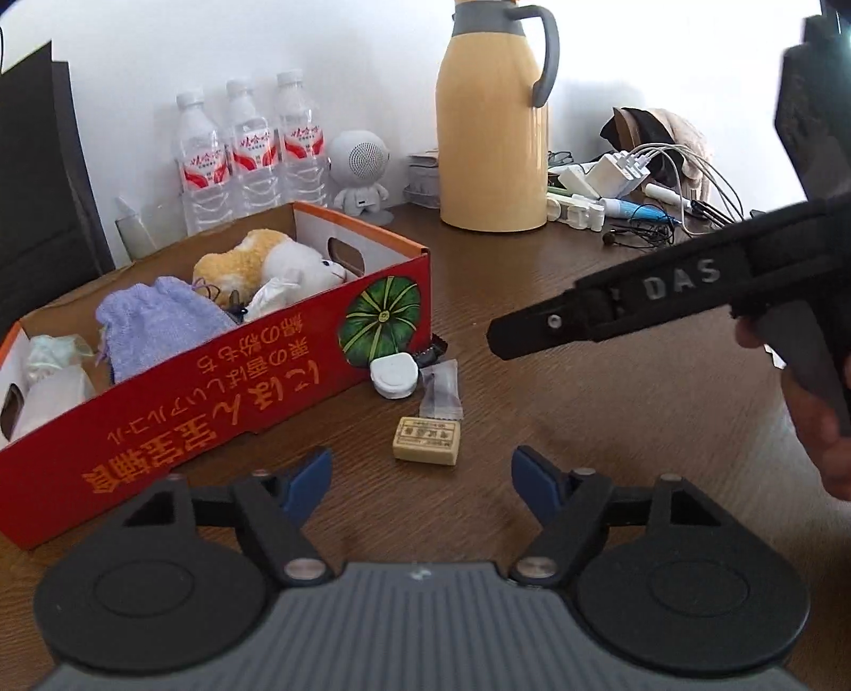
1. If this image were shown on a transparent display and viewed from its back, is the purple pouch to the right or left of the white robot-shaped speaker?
right
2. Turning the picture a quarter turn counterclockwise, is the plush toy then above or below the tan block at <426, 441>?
below
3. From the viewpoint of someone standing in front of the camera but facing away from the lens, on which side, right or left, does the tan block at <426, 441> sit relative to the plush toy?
right
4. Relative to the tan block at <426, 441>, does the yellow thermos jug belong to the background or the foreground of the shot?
the background
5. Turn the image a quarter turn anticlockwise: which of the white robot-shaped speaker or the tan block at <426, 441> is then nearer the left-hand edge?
the white robot-shaped speaker
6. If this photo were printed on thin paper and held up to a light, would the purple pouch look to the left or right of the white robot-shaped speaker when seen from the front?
left
